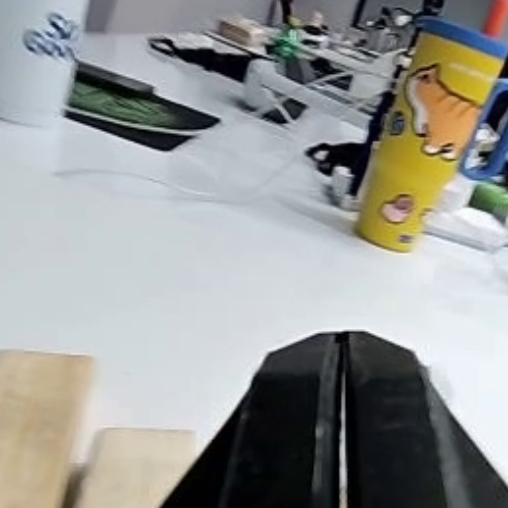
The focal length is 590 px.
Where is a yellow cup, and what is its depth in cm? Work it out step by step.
Position in the image: (450, 89)
Opposite edges: (407, 252), (487, 36)
Apparent size = √((487 - 407)² + (252 - 36)²) = 230 px
True size ≈ 20.8 cm
Distance = focal length · true size / apparent size = 590 · 20.8 / 230 = 53.4 cm
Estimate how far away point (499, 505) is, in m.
0.06
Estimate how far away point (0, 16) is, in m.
0.51
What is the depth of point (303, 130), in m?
1.03
